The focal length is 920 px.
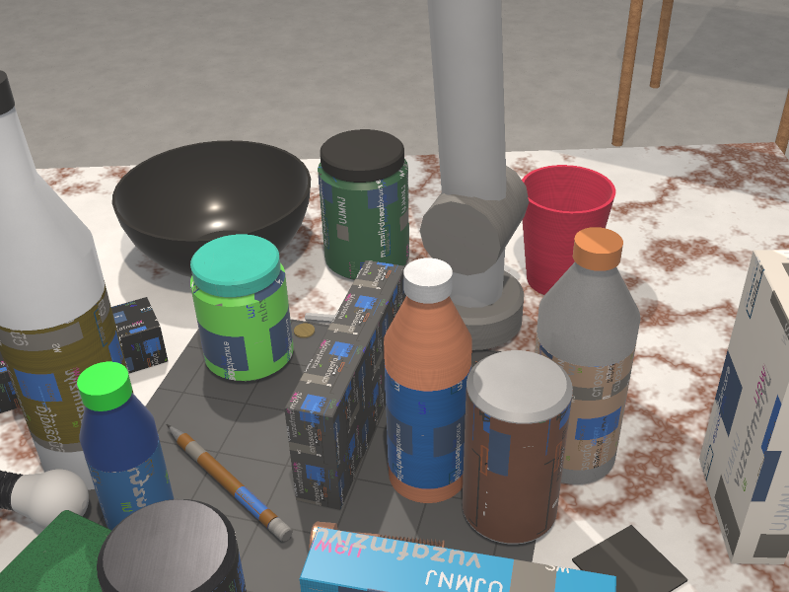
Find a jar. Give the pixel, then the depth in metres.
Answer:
(242, 307), 0.709 metres

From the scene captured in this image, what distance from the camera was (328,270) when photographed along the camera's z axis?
0.887 meters

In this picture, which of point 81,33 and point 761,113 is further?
point 81,33

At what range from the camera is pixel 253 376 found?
0.752 m

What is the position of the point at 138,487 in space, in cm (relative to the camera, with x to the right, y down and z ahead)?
(-16.2, 12.1, 58.5)

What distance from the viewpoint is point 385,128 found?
2445 millimetres

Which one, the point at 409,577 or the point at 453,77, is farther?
the point at 453,77

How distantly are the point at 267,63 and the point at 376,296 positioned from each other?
2.253 meters

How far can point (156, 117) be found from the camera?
2525 mm

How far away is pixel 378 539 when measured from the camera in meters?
0.573

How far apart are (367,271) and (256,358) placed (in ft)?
0.376

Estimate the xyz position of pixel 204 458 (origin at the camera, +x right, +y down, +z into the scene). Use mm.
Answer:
(-140, 119, 680)

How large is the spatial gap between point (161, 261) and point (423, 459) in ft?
1.110

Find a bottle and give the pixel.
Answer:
(591, 349)

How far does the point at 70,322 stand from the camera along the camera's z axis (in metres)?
0.588

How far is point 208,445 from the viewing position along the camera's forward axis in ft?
2.311

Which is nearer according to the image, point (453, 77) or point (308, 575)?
point (308, 575)

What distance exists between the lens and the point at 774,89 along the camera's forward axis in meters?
2.587

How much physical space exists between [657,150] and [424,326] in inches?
23.54
